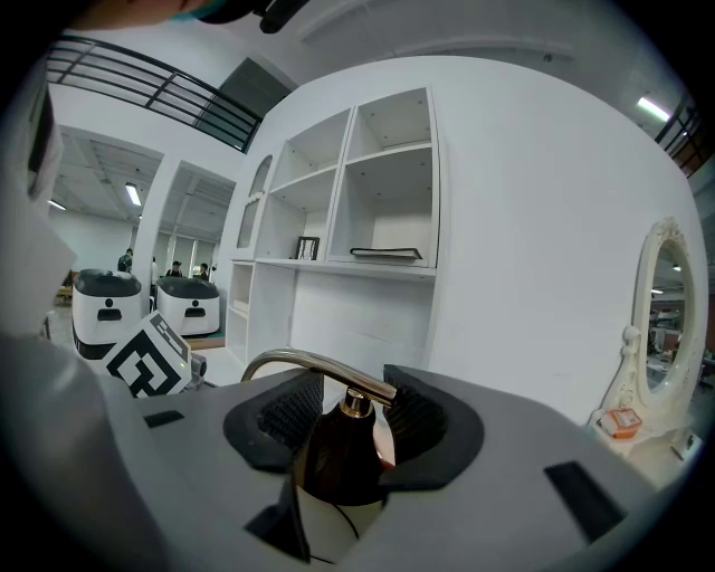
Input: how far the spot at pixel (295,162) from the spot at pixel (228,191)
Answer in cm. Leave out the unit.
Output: 216.2
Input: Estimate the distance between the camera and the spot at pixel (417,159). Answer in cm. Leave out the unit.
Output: 37.7
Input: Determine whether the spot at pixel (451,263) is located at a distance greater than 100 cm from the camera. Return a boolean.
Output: false
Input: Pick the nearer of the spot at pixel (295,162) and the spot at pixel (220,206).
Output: spot at pixel (295,162)
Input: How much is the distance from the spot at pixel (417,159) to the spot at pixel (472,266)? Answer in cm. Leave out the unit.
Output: 35.1
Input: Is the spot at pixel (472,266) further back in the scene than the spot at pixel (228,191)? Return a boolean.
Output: false
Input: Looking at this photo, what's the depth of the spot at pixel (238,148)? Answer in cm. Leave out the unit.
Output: 179.0
